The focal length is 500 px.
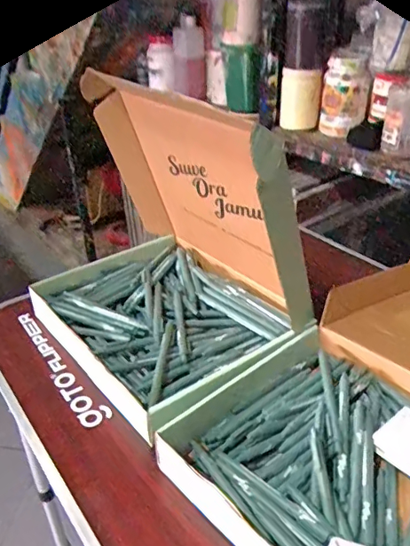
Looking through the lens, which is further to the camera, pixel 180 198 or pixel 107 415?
pixel 180 198

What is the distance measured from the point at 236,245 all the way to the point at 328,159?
357 millimetres

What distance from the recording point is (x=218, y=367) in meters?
0.56

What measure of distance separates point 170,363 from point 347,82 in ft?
2.43

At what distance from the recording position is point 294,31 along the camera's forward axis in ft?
3.36

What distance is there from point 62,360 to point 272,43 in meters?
0.78

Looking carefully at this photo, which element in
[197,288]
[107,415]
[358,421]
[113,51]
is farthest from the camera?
[113,51]

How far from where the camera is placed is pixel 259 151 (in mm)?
420

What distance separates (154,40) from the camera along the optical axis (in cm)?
128.8

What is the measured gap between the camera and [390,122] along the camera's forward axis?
95.6cm

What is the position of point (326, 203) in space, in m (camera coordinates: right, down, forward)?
(0.270, -0.154, 1.131)

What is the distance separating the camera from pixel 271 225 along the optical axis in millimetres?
473

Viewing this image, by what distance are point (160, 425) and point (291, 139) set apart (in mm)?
814

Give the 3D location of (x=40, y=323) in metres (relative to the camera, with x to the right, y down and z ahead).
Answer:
(-0.226, 0.069, 0.684)

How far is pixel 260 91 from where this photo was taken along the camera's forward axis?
1.13 meters

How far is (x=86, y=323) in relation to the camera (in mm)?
632

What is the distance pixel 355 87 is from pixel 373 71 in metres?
0.04

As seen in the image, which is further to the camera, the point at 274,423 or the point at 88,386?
the point at 88,386

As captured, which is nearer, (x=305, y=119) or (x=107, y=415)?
(x=107, y=415)

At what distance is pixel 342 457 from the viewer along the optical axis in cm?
46.9

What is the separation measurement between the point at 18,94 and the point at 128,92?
1038 millimetres

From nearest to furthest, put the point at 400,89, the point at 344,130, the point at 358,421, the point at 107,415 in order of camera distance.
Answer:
the point at 358,421, the point at 107,415, the point at 400,89, the point at 344,130

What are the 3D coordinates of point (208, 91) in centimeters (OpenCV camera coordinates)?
(0.8, -47.5, 133.1)
